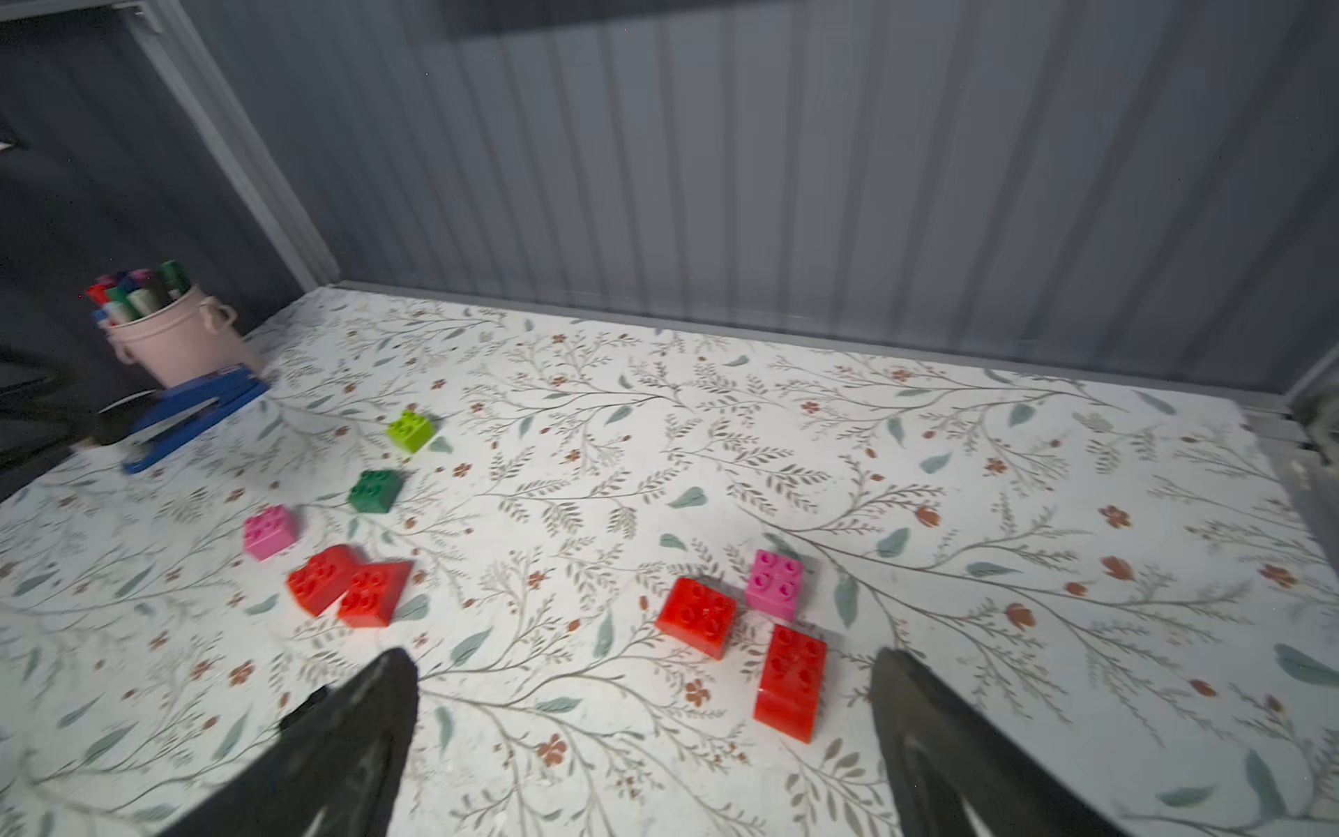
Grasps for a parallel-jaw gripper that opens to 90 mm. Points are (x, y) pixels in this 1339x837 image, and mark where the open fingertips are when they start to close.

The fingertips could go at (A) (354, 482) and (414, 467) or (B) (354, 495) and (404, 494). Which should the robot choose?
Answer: B

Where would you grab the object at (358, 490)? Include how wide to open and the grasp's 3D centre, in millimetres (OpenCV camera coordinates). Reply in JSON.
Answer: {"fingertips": [[355, 525], [400, 465]], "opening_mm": 63, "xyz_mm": [-248, 72, 432]}

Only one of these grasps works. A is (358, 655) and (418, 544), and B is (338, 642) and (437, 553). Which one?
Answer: A

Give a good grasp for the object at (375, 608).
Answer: [[335, 643], [388, 553]]

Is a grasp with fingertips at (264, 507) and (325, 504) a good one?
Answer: No

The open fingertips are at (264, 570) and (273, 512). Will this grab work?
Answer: Yes

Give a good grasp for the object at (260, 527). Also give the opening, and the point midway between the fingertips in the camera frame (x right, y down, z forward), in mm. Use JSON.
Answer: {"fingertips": [[229, 550], [321, 521]], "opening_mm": 79, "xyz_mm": [-329, 103, 414]}

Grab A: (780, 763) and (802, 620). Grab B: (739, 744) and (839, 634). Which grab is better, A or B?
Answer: B

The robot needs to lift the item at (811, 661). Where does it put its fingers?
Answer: [[746, 665], [838, 706]]

